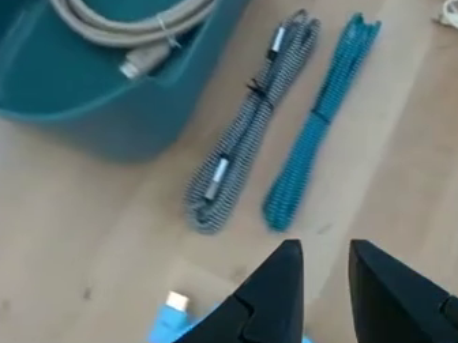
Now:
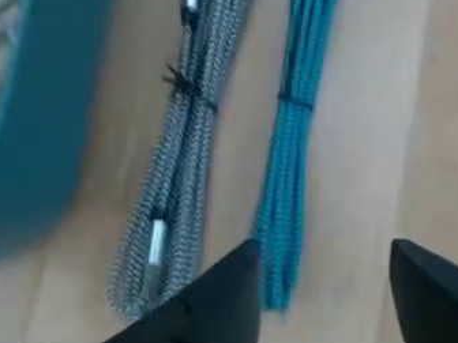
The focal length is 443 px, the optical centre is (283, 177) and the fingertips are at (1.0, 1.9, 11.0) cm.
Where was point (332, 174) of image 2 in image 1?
[331, 164]
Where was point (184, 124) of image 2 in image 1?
[253, 112]
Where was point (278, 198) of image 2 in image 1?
[296, 165]
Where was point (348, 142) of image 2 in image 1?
[345, 148]
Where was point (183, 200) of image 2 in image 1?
[241, 152]
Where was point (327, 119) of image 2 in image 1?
[336, 132]
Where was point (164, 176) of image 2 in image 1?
[233, 137]
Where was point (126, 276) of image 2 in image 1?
[197, 185]
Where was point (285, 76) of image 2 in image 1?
[317, 101]
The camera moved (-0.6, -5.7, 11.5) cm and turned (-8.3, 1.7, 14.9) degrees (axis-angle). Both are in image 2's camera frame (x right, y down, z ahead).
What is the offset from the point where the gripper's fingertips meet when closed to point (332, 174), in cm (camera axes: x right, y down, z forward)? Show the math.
Match in image 1: (331, 164)
Lens distortion: small
Corrected for the turn = (331, 164) rotated by (8.3, -1.7, -14.9) degrees = (305, 89)
Parallax in y = 89 − 174 = -85 px
Pixels from centre = 89 − 177 = -88 px
Depth = (focal length × move down − pixels from centre × move ahead) ÷ parallax = (443 × (-5.7) − (-88) × 11.5) ÷ (-85) = (-2525.1 − (-1012)) ÷ (-85) = -1513.1 ÷ (-85) = 17.8 cm
Right of the camera = (x − centre x) × depth ÷ focal length = (332 − 283) × 17.8 ÷ 443 = 2.0 cm
Down from the camera = (y − centre y) × depth ÷ focal length = (174 − 177) × 17.8 ÷ 443 = -0.1 cm
Offset = (right, down, depth) − fingertips = (2.0, -0.1, 17.8) − (1.0, 1.9, 11.0) = (1.0, -2.0, 6.8) cm
If I closed now, would that point be between the fingertips? no
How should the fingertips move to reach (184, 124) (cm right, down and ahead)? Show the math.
Match in image 1: (253, 112)
Lens distortion: small
Corrected for the turn = (253, 112) rotated by (8.3, -1.7, -14.9) degrees = (214, 57)
Parallax in y = 57 − 124 = -67 px
Pixels from centre = 57 − 177 = -120 px
Depth = (focal length × move down − pixels from centre × move ahead) ÷ parallax = (443 × (-5.7) − (-120) × 11.5) ÷ (-67) = (-2525.1 − (-1380)) ÷ (-67) = -1145.1 ÷ (-67) = 17.1 cm
Right of the camera = (x − centre x) × depth ÷ focal length = (184 − 283) × 17.1 ÷ 443 = -3.8 cm
Down from the camera = (y − centre y) × depth ÷ focal length = (124 − 177) × 17.1 ÷ 443 = -2.0 cm
Offset = (right, down, depth) − fingertips = (-3.8, -2.0, 17.1) − (1.0, 1.9, 11.0) = (-4.8, -3.9, 6.1) cm
If I closed now, would that point be between the fingertips? no
